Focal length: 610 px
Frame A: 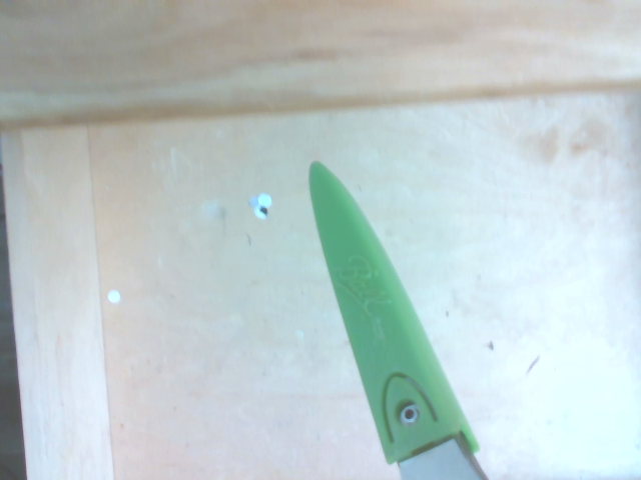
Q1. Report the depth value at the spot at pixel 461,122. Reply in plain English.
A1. Roughly 40.5 centimetres.

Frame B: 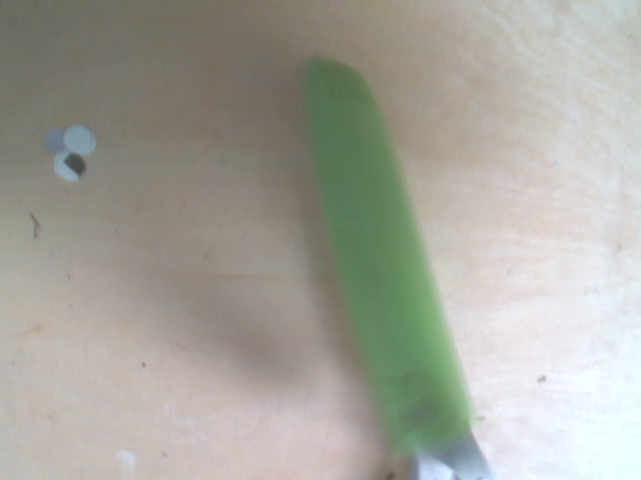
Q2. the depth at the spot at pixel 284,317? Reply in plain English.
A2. Roughly 18.3 centimetres from the viewpoint.

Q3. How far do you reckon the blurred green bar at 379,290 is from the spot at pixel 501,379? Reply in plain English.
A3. Around 4.8 centimetres.

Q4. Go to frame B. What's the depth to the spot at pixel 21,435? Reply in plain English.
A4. 18.6 centimetres, roughly.

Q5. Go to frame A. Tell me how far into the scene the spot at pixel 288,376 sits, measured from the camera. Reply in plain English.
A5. I'd say 41.6 centimetres.

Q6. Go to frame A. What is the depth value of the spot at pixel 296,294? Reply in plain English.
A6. I'd say 41.3 centimetres.

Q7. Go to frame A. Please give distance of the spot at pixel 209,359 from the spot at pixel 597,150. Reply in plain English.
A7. Just about 29.5 centimetres.

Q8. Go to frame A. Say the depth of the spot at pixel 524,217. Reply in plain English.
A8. Maybe 40.8 centimetres.

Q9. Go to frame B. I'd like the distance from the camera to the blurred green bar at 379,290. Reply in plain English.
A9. That's 17.6 centimetres.

